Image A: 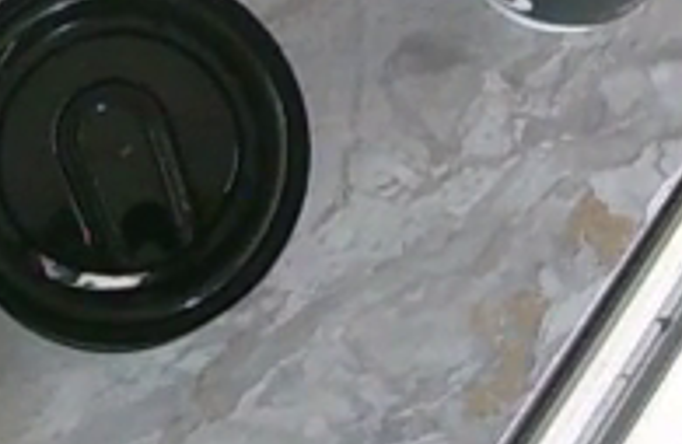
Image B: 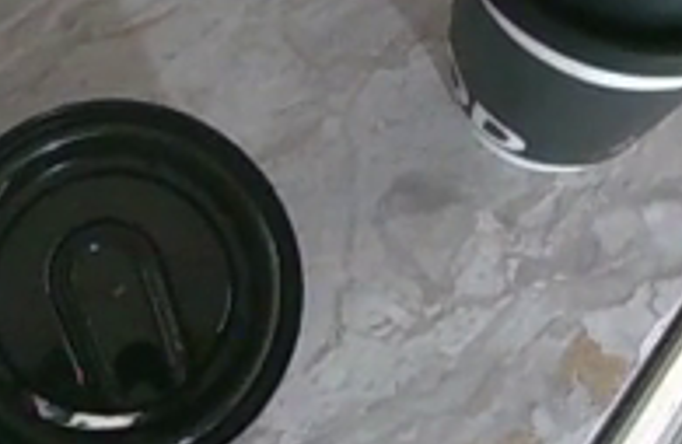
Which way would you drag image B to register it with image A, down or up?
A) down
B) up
B
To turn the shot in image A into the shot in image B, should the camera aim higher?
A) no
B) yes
B
